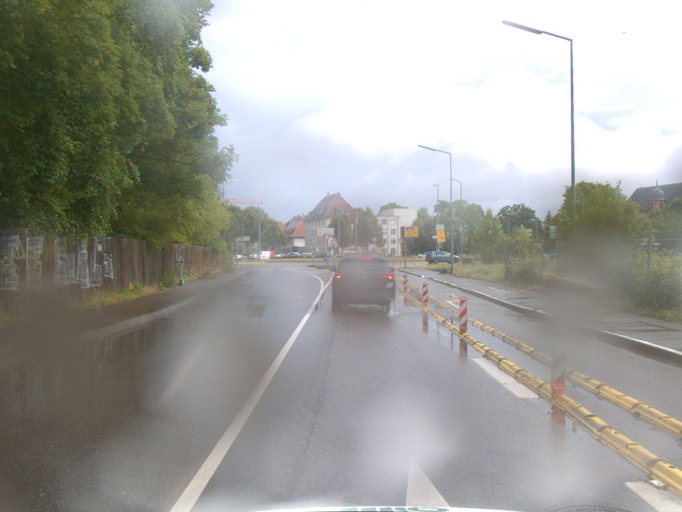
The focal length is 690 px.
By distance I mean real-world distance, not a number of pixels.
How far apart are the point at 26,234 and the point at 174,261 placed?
64.4 ft

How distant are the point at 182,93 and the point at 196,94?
48cm

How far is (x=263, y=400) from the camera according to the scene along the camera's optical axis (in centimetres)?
775

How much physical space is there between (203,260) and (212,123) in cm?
2681

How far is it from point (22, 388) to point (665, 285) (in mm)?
15630

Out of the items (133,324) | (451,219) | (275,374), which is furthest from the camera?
(451,219)

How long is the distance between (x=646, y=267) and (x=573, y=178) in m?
5.61

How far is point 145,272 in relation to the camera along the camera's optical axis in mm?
28996

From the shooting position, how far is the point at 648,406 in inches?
276

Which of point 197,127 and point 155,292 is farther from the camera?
point 155,292

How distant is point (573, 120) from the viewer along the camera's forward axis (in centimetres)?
2287

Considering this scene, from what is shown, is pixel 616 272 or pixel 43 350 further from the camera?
pixel 616 272

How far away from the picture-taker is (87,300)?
1892cm

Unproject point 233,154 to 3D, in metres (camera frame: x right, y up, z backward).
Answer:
(-3.46, 3.13, -22.31)

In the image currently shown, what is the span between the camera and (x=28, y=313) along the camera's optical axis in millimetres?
15963

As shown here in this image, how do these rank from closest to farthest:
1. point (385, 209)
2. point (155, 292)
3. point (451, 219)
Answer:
point (155, 292) → point (451, 219) → point (385, 209)

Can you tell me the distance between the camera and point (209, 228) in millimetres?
30040

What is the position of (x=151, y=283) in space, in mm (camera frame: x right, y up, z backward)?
(-8162, -1141, -29791)

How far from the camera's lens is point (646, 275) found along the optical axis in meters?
18.1

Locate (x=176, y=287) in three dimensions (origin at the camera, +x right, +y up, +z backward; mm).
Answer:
(-7484, -1356, -31530)

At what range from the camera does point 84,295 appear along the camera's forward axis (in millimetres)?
20149

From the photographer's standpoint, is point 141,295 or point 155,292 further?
point 155,292

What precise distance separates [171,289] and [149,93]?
1815 centimetres
